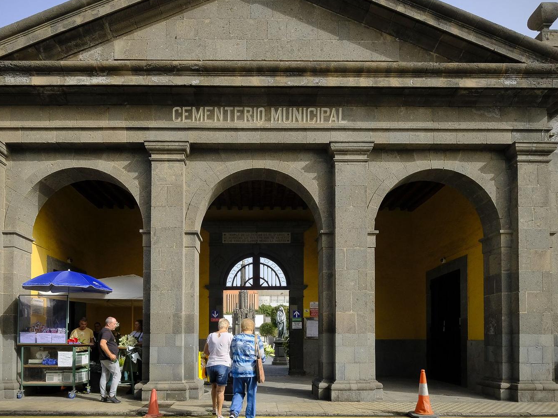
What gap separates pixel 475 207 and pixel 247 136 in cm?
480

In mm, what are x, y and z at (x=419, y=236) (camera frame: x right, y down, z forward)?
(3990, 769, 21149)

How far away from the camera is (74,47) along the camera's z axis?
545 inches

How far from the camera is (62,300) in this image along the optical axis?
14.7 m

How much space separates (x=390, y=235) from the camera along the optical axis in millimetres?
21811

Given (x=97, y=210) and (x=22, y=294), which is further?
(x=97, y=210)

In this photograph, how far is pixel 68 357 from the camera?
13.6m

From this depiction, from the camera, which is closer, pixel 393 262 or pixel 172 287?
pixel 172 287

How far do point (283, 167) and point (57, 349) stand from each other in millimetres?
5460

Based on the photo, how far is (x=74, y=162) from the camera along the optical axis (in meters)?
13.9

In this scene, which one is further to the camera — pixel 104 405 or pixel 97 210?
pixel 97 210

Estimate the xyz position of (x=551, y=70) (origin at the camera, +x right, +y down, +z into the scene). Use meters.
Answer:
(4.94, -2.52, 13.59)

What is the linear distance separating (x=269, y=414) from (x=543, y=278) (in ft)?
19.1

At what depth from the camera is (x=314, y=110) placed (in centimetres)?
1390

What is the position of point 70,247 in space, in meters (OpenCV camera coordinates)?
(-5.31, 0.99, 18.73)

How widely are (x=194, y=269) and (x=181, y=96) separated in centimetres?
326

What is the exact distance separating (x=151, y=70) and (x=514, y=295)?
7830 millimetres

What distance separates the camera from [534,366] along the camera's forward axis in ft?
44.4

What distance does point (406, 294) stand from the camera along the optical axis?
2132cm

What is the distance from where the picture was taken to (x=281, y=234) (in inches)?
860

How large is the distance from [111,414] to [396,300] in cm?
1156
